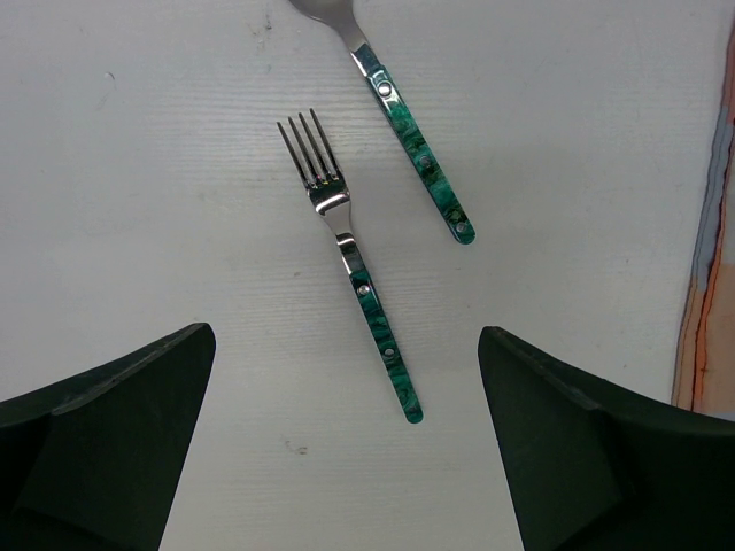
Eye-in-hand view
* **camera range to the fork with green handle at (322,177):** 0.270 meters
